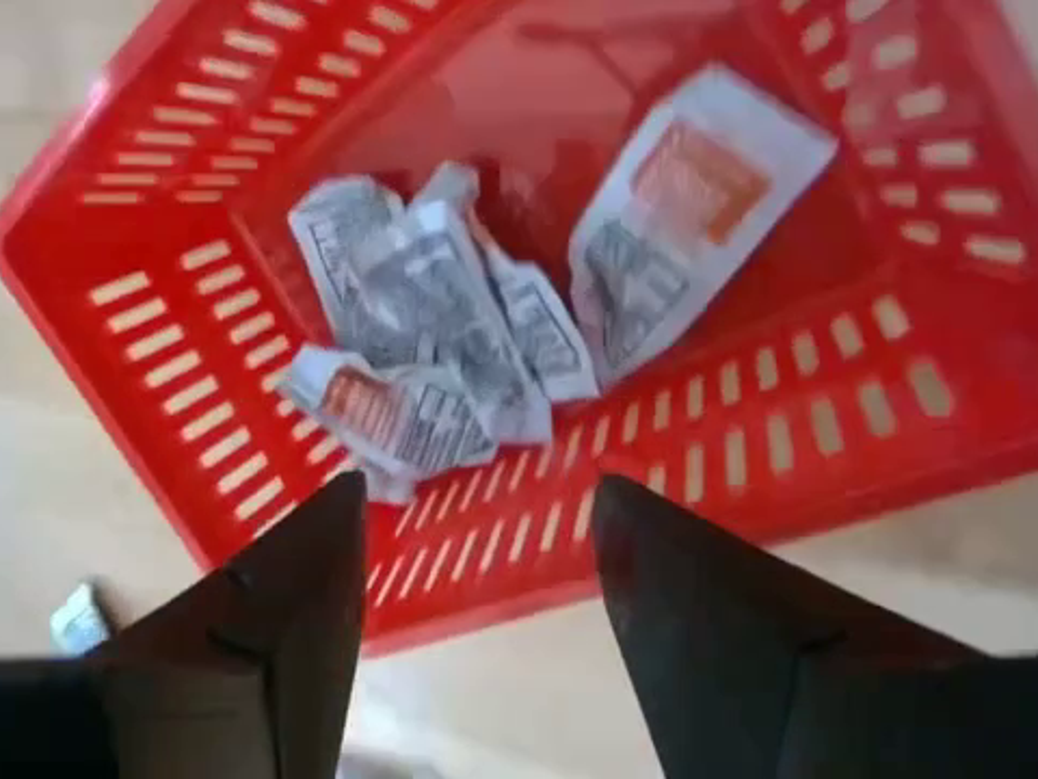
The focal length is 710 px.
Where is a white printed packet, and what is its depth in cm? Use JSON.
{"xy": [725, 154], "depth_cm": 13.2}
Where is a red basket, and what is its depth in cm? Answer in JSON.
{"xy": [894, 371], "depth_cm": 11.2}
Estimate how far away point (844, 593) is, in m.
0.066
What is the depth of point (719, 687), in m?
0.074
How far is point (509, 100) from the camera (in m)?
0.147
